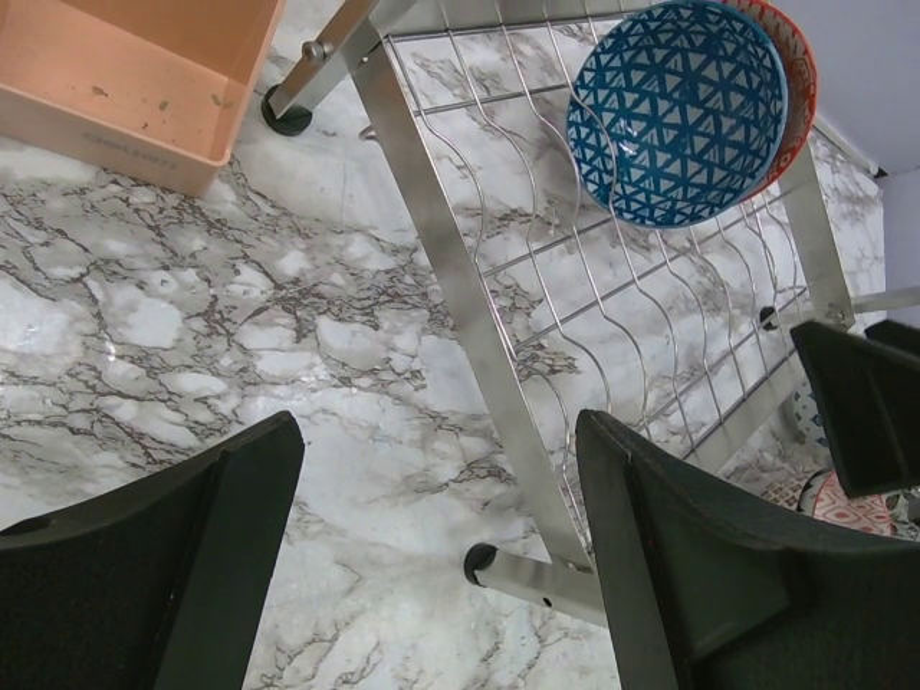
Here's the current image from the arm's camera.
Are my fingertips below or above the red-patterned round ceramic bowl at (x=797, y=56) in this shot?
Below
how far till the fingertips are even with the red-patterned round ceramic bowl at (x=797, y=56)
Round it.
Approx. 9 in
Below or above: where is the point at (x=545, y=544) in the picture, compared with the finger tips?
Below
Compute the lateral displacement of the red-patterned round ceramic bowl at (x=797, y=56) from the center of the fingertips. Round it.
7 in to the right
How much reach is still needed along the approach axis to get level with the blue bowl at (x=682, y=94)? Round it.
Approx. 9 in
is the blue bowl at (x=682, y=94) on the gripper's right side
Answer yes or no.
Yes
